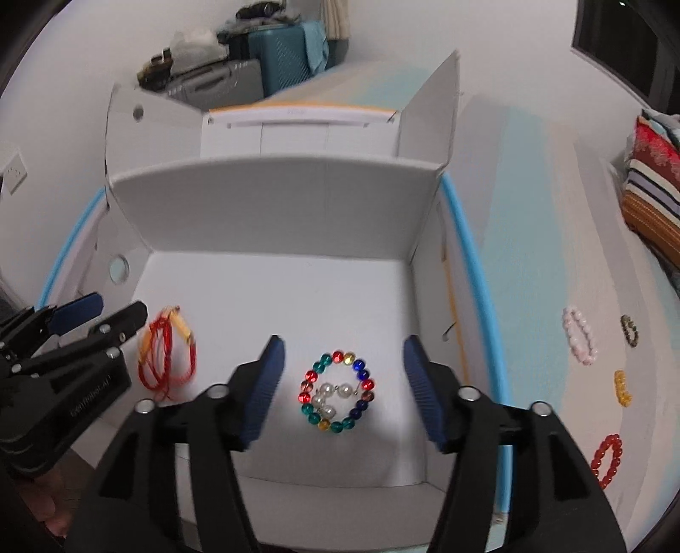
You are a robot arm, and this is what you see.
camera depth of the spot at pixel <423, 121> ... 0.248 meters
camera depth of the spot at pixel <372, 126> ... 0.372 meters
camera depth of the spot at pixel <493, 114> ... 0.676 meters
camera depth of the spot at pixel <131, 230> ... 0.228 meters
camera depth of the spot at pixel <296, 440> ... 0.177 meters
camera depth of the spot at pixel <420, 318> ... 0.235 meters
